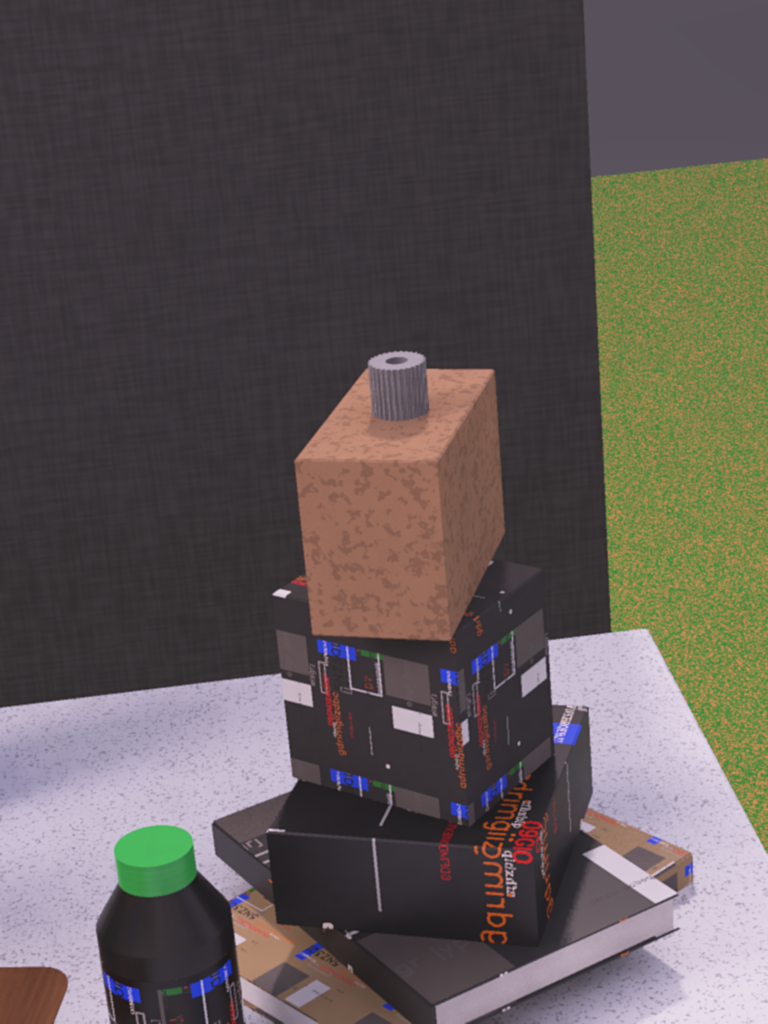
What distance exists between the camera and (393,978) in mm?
858

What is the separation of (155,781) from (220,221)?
0.34m

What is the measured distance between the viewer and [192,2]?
120.1cm

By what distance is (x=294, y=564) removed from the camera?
1334 millimetres

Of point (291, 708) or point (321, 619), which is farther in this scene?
point (291, 708)

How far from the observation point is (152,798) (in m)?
1.07

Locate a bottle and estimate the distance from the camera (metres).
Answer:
(167,936), 0.809 metres

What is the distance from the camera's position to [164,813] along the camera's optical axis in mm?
1053

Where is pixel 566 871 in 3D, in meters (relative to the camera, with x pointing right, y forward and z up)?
(0.077, 0.916, -0.152)

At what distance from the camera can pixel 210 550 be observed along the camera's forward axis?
4.345 feet

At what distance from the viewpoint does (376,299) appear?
4.188 ft

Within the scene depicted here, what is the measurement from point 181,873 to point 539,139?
0.59 metres

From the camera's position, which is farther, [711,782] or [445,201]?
[445,201]

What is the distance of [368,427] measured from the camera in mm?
840

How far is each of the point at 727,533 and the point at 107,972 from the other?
2565 millimetres

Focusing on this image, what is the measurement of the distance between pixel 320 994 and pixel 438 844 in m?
0.08

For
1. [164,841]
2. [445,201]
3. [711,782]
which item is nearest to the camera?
[164,841]

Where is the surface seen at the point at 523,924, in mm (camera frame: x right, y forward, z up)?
(55, 863, -164)
